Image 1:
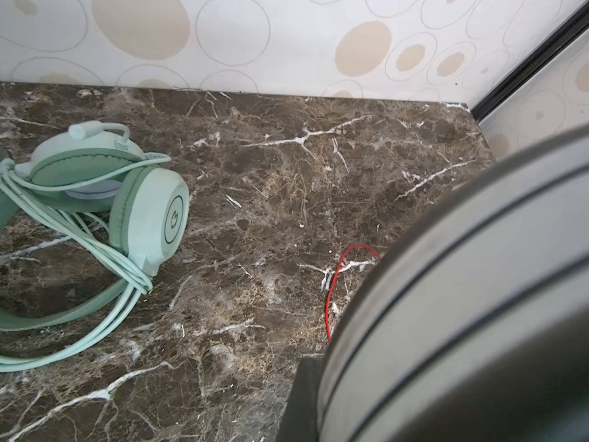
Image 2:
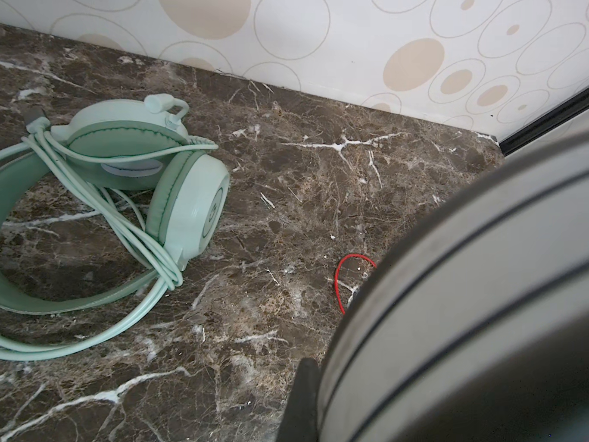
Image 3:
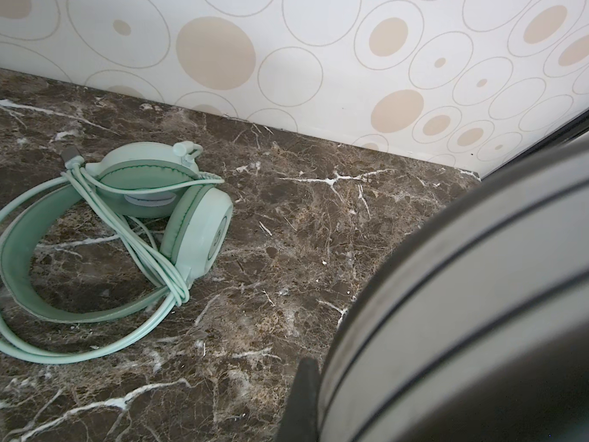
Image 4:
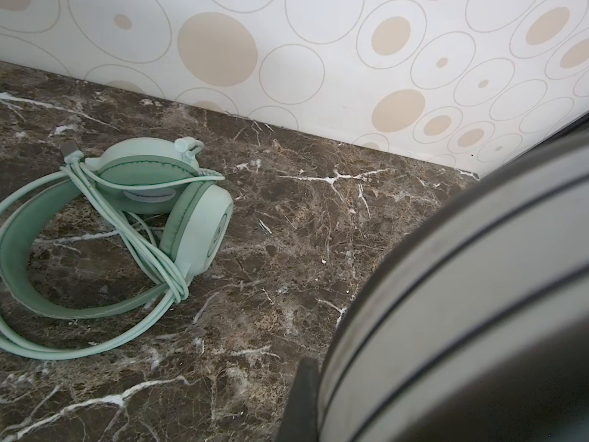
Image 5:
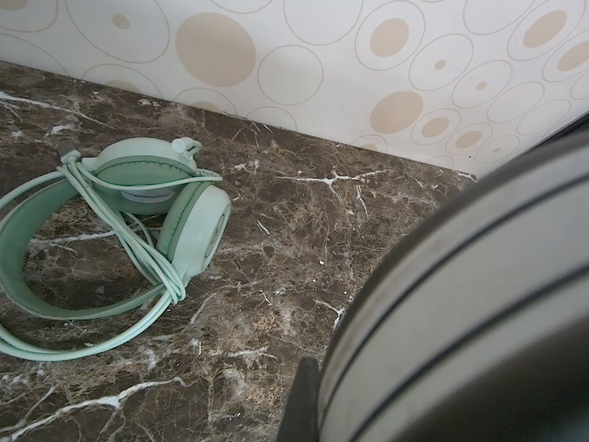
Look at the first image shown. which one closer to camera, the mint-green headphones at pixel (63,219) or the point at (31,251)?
the mint-green headphones at pixel (63,219)
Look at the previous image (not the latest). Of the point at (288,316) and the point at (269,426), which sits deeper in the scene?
the point at (288,316)
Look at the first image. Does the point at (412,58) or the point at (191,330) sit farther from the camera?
the point at (412,58)
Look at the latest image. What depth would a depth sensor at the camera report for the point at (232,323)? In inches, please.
14.6 inches
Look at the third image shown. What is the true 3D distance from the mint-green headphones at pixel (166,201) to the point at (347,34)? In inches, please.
12.6 inches
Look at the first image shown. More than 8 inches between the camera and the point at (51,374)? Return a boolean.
true
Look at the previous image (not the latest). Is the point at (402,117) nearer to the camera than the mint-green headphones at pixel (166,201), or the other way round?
the mint-green headphones at pixel (166,201)
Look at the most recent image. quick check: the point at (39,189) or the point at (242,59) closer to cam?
the point at (39,189)
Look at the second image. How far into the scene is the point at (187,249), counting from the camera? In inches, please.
10.8 inches
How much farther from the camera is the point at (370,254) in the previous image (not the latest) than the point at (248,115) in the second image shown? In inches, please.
2.7 inches
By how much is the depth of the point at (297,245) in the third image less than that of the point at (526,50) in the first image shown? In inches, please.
5.0 inches
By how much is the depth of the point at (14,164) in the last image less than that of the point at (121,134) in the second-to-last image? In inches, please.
2.4 inches
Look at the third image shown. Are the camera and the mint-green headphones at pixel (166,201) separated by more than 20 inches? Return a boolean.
false
